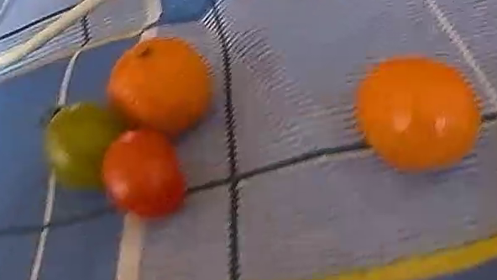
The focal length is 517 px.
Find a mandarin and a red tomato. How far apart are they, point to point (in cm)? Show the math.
Mandarin: at (160, 84), depth ~ 18.2 cm
Red tomato: at (143, 172), depth ~ 16.6 cm
Difference across the image ~ 3.4 cm
Depth difference = 18.2 - 16.6 = 1.6 cm
Total distance = sqrt(difference across the image**2 + depth difference**2) = sqrt(3.4**2 + 1.6**2) = 3.8 cm
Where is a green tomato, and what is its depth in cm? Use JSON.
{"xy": [79, 143], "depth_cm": 18.4}
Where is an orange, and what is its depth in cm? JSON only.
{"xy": [419, 113], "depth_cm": 13.0}
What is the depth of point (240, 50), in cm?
21.1
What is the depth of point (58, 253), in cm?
18.9
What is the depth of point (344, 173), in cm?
15.7
